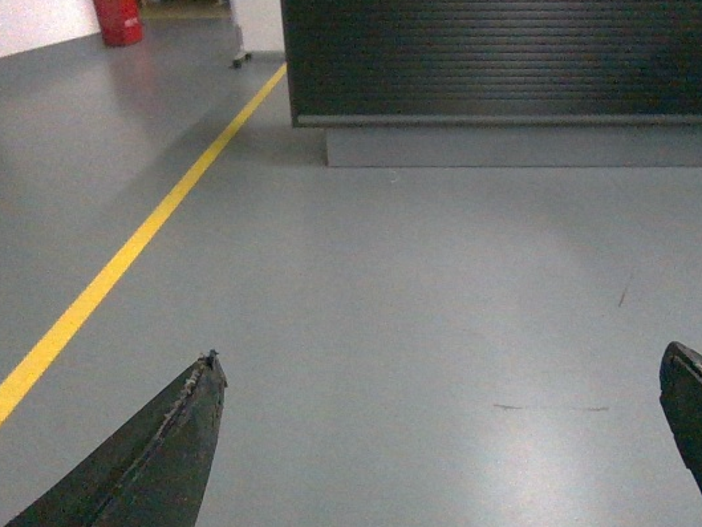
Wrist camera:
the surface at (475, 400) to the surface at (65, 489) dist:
84.3 cm
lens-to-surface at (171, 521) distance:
8.4 cm
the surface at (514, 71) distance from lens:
153.7 cm
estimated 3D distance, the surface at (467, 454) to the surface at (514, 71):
118.1 cm
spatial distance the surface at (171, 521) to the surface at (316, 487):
71.7 cm
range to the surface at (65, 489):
7.3 cm
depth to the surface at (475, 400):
85.7 cm
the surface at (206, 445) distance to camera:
9.4 cm
